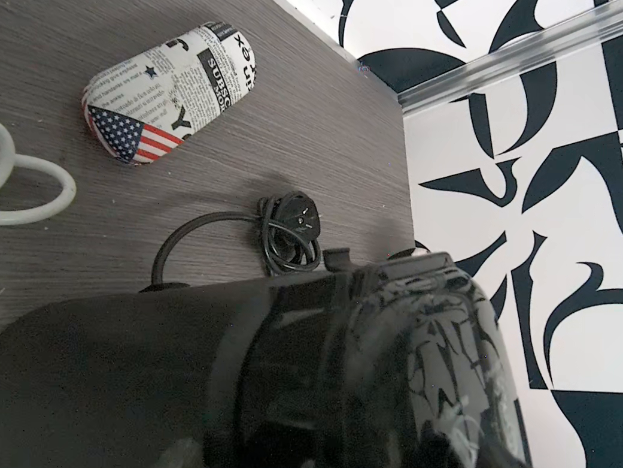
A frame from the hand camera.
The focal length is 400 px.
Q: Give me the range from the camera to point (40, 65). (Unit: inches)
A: Around 10.4 inches.
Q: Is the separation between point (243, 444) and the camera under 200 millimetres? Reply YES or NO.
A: YES.
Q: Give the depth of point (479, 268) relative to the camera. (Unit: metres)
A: Estimated at 0.644 metres.
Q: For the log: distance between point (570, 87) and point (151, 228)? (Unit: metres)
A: ~0.619 metres
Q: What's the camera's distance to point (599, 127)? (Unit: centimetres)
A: I'd say 56.1 centimetres.
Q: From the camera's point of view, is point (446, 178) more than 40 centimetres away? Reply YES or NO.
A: YES.
